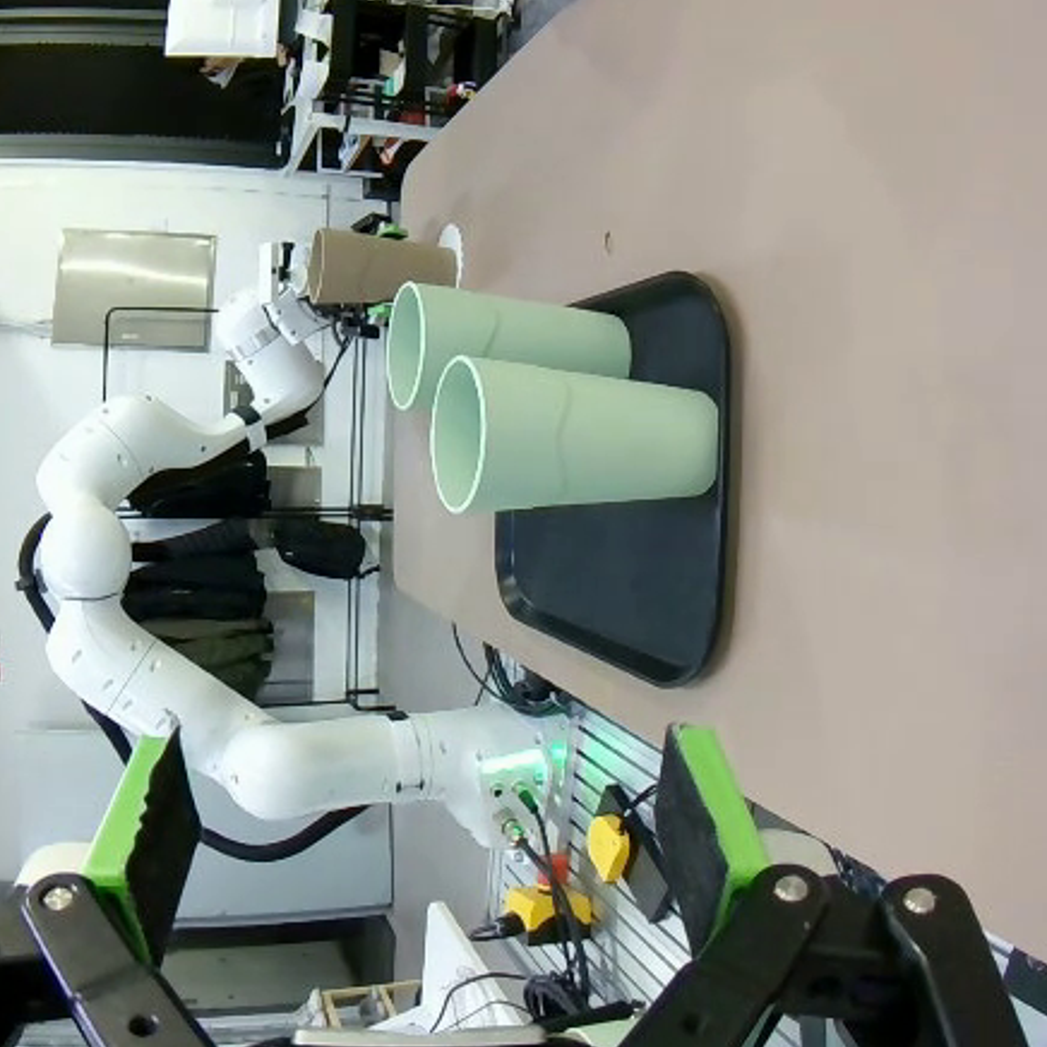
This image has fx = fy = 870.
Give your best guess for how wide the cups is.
Roughly 7.3 centimeters.

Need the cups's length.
Roughly 17.4 centimeters at its longest.

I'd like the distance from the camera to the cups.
Close to 45.4 centimeters.

